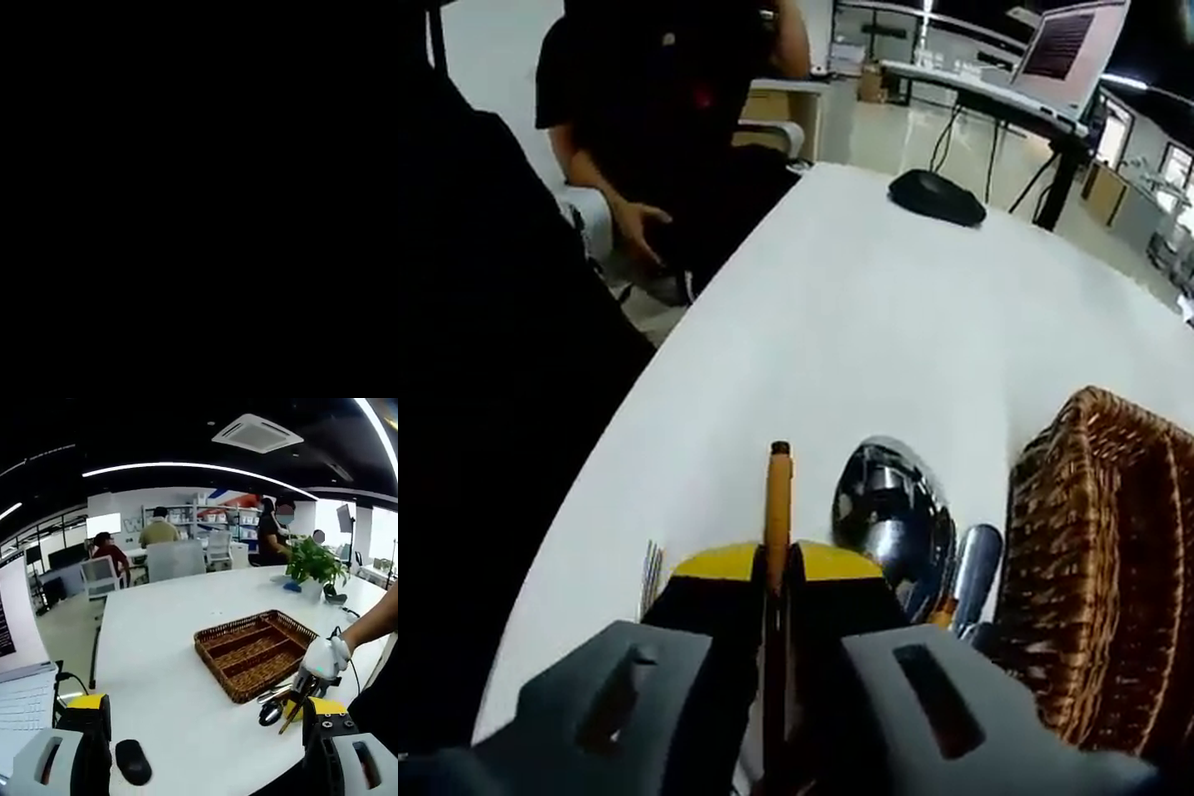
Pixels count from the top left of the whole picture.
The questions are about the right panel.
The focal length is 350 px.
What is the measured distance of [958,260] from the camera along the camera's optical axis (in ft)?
0.81

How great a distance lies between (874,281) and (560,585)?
0.24 m

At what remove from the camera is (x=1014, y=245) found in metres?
0.28

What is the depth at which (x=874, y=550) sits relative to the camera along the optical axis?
120 mm

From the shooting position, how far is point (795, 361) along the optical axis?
0.17m

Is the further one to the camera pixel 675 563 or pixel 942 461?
pixel 942 461

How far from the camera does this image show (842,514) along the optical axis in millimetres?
131

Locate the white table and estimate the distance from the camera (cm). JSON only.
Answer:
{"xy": [886, 315], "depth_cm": 20.0}

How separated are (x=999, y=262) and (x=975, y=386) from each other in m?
0.16

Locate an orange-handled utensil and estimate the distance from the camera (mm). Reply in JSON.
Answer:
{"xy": [778, 498], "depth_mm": 126}

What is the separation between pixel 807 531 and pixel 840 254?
18.7 centimetres

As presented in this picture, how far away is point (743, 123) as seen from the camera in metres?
0.72

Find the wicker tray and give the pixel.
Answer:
(1127, 546)

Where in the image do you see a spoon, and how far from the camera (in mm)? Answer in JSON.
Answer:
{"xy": [894, 502], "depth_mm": 129}

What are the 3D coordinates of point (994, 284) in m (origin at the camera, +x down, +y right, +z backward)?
(-0.087, 0.157, -0.233)

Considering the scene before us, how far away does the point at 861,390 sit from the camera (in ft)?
0.55

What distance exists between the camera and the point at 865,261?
230mm

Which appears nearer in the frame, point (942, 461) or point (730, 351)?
point (942, 461)

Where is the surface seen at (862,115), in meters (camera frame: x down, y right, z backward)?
(-2.684, 0.704, -2.489)

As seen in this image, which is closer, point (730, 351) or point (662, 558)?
point (662, 558)

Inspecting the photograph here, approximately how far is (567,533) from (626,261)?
0.49m
